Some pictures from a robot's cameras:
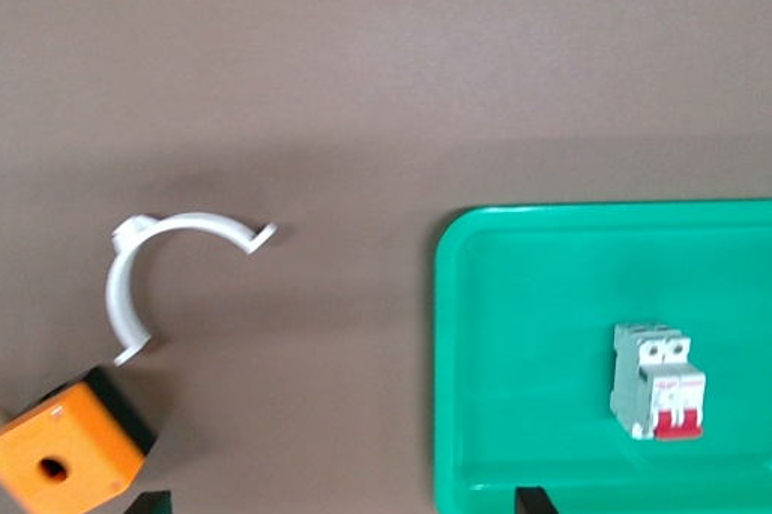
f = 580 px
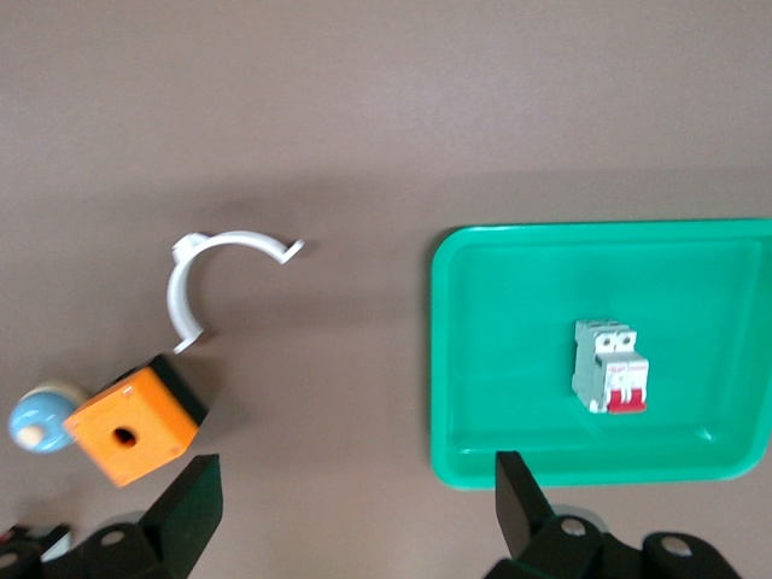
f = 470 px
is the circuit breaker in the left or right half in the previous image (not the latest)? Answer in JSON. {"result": "right"}
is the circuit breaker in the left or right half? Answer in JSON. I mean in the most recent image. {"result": "right"}
